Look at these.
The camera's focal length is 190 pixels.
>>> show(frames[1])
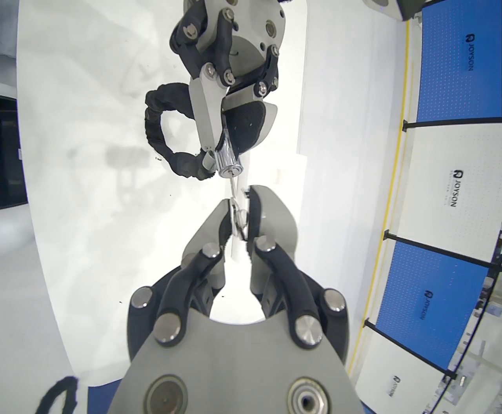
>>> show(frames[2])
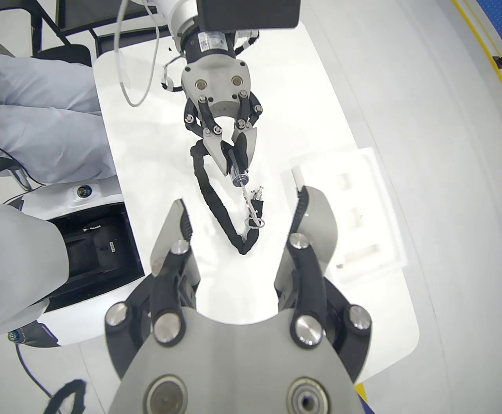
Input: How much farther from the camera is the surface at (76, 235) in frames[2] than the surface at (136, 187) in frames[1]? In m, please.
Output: 0.32 m.
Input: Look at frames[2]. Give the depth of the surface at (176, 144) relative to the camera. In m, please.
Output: 0.45 m.
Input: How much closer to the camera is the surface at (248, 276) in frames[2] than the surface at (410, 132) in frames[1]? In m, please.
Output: 1.88 m.
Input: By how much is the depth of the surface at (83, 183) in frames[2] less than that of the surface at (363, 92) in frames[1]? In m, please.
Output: 1.10 m.
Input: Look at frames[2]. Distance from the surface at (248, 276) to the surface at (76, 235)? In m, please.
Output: 0.70 m.
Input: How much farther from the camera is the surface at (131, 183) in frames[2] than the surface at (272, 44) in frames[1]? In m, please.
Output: 0.29 m.
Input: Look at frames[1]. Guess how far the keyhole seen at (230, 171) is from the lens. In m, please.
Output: 0.14 m.
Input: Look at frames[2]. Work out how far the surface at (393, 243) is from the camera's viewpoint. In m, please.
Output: 0.44 m.
